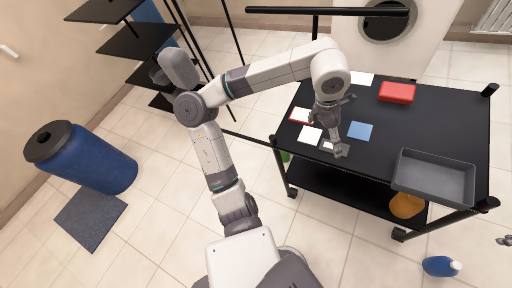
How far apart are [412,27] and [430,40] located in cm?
19.1

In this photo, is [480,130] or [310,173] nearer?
[480,130]

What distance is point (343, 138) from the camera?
0.959 meters

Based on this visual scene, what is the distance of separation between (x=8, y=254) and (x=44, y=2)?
2.525 metres

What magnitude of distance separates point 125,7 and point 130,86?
76.39 inches

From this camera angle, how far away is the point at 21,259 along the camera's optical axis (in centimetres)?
201.0

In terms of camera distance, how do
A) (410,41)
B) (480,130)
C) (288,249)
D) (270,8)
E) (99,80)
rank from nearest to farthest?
1. (480,130)
2. (270,8)
3. (288,249)
4. (410,41)
5. (99,80)

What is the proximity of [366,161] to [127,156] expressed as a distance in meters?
2.225

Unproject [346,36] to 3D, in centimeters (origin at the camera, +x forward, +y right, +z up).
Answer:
(188.4, 80.9, 96.1)

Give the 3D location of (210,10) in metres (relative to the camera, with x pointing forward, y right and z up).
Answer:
(3.354, -0.724, 2.124)

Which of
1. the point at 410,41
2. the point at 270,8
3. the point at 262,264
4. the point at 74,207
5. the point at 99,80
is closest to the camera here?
the point at 262,264

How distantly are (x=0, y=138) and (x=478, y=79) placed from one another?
4580mm

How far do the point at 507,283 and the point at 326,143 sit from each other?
138.5 centimetres

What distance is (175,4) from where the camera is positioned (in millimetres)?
1233

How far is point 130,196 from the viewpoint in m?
2.097

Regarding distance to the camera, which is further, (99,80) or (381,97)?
(99,80)

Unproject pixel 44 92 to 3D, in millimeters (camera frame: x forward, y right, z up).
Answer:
(2296, -2303, 561)

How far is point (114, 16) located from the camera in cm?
132.2

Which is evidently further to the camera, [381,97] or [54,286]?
[54,286]

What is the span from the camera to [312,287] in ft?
1.049

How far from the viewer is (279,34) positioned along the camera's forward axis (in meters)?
2.934

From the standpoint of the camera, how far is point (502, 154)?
1536mm

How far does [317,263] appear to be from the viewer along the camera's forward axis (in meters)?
1.451
